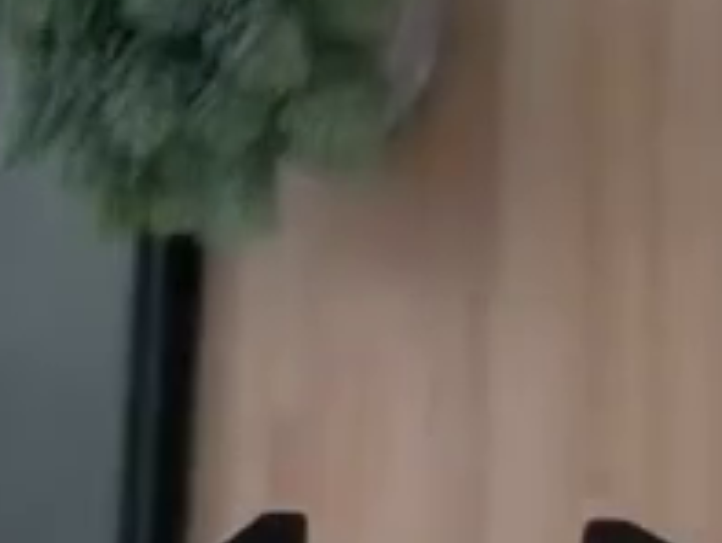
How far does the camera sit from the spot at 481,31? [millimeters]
about 381 mm
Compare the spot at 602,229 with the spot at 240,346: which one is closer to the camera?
the spot at 602,229
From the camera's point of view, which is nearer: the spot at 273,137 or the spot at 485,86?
the spot at 273,137
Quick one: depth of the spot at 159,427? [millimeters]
about 435 mm
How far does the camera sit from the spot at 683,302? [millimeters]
about 313 mm
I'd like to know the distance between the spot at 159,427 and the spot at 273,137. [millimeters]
about 155 mm
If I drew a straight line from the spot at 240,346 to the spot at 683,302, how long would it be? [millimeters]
about 172 mm
